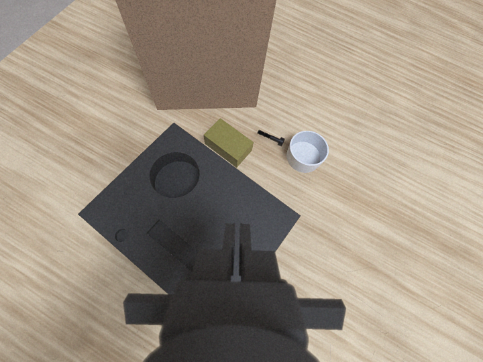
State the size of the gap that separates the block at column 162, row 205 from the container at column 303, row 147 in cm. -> approximately 5.9cm
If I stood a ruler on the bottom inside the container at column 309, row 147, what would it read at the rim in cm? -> approximately 2.3cm
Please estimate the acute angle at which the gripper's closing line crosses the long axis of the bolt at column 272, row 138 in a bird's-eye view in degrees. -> approximately 24 deg
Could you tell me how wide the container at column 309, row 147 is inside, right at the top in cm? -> approximately 4.4cm
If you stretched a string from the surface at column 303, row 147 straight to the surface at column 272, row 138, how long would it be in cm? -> approximately 4.3cm
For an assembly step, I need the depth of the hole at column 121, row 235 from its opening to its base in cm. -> approximately 0.5cm
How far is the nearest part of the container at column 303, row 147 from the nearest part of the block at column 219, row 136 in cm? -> approximately 4.4cm
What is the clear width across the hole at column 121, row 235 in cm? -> approximately 1.3cm
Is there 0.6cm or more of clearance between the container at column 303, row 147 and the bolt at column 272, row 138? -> yes
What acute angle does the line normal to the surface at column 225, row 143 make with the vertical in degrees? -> approximately 0 deg
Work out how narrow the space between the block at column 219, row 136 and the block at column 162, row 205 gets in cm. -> approximately 1.6cm
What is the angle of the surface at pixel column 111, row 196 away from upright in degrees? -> approximately 90 deg
